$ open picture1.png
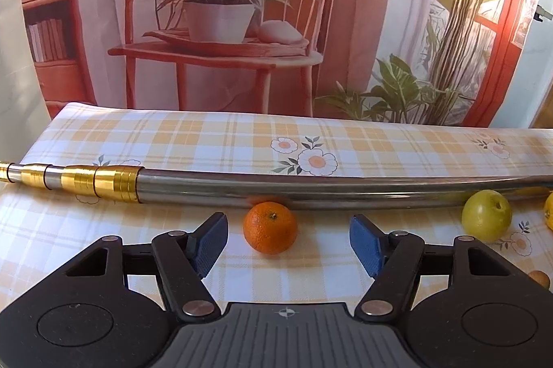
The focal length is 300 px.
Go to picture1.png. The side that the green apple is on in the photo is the right.
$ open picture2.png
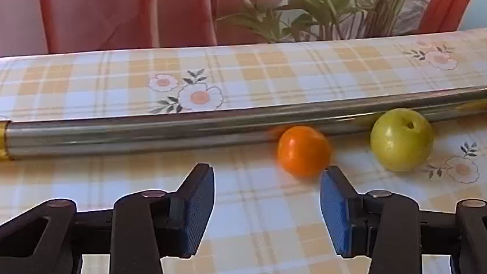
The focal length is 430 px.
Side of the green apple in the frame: right.
